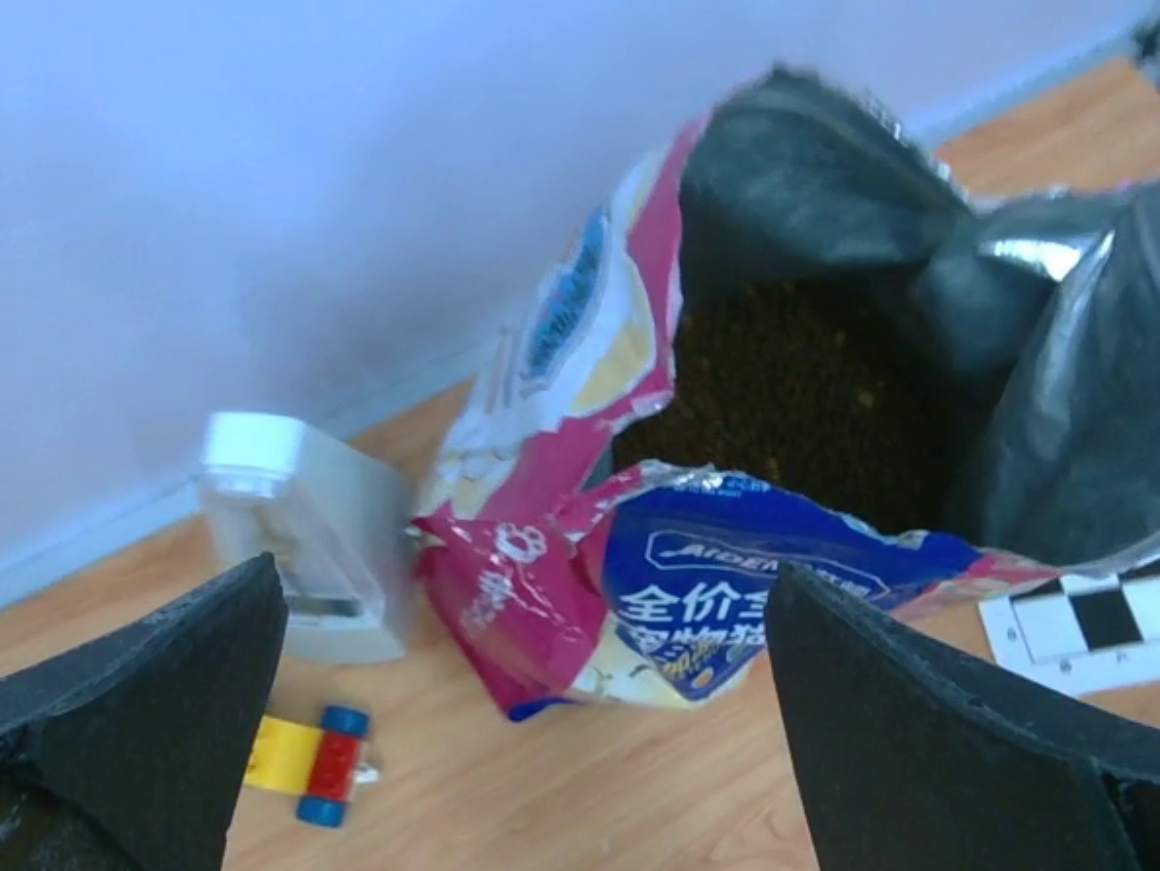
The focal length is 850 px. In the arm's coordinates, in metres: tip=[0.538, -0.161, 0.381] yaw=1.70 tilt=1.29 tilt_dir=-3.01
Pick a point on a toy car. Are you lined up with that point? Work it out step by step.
Toy car: pixel (305, 762)
Going straight down, the gripper lands at: (531, 756)
Gap right in the image ≈ -0.110 m
Gap up in the image ≈ -0.010 m
Image right, in the arm's axes = (cos(yaw), sin(yaw)) = (cos(1.70), sin(1.70)) = (-0.129, 0.992)
Image up, in the arm's axes = (-sin(yaw), cos(yaw)) = (-0.992, -0.129)
Move = gap right * image right + gap up * image up = -0.110 * (-0.129, 0.992) + (-0.010) * (-0.992, -0.129) = (0.024, -0.108) m
Target = tip + move = (0.538, -0.161) + (0.024, -0.108) = (0.562, -0.269) m
Distance to move = sqrt(0.024^2 + (-0.108)^2) = 0.111 m
Lined up (within 0.02 m)? 0.111 >= 0.02, so no
